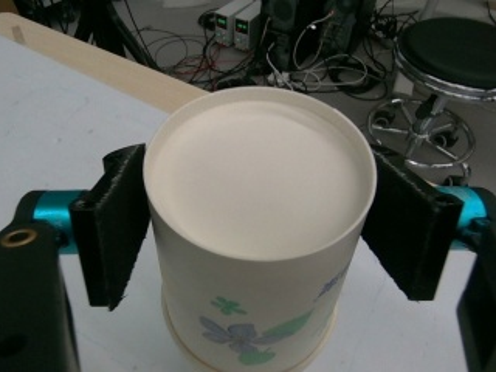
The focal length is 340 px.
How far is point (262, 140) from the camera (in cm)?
9.7
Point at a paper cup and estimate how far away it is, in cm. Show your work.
Position in the image: (261, 168)
Edge pixels: (154, 230), (360, 230)
Span in pixels = 360 - 154 = 206 px
Actual span ≈ 5.1 cm
Depth = focal length * actual span / span in pixels = 340 * 5.1 / 206 = 8.4 cm
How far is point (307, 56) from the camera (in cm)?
152.8
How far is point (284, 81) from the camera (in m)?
1.46
